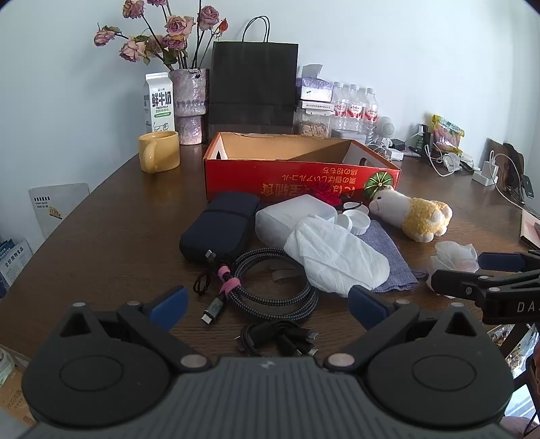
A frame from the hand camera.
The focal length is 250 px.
### Give me the direct distance from the surface at (261, 338) to the red box at pixel (300, 168). Answer in a sentence.
The vector from the surface at (261, 338) to the red box at pixel (300, 168) has a length of 261 mm.

### Quick one: depth of the surface at (101, 139)? Answer in a sentence.
The surface at (101, 139) lies at roughly 771 mm from the camera.

### Could you estimate how far the red box at pixel (300, 168) is from the camera? Answer in a sentence.
The depth at the red box at pixel (300, 168) is 371 mm.

### What's the distance from my viewpoint to the surface at (289, 267)? Answer in a sentence.
From the look of it, the surface at (289, 267) is 270 mm from the camera.

